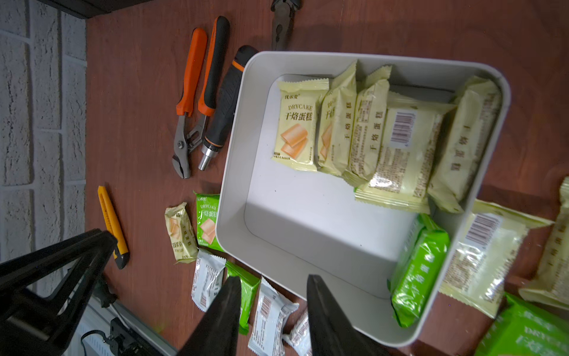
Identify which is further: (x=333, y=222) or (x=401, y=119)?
(x=333, y=222)

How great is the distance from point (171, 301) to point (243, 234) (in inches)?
8.69

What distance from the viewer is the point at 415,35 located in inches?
6.92

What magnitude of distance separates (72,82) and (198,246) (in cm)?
51.9

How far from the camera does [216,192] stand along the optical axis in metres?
0.279

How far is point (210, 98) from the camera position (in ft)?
0.870

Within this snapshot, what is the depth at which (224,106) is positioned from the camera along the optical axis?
23.6 centimetres

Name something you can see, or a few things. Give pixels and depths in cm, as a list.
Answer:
- table (138, 92): 36.1 cm
- box (236, 172): 22.3 cm

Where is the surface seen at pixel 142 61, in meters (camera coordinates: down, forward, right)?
(-0.189, 0.354, -0.239)

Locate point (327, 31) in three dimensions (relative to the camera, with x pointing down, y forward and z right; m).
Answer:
(-0.140, 0.208, 0.053)

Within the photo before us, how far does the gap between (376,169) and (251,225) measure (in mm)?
161

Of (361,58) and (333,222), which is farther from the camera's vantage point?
(333,222)

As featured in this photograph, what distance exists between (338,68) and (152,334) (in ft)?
1.672

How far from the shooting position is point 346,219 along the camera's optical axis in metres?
0.204

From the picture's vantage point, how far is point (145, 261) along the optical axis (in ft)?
1.217

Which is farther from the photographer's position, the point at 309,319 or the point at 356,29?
the point at 356,29

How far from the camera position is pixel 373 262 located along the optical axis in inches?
7.66

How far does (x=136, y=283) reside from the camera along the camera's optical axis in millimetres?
388
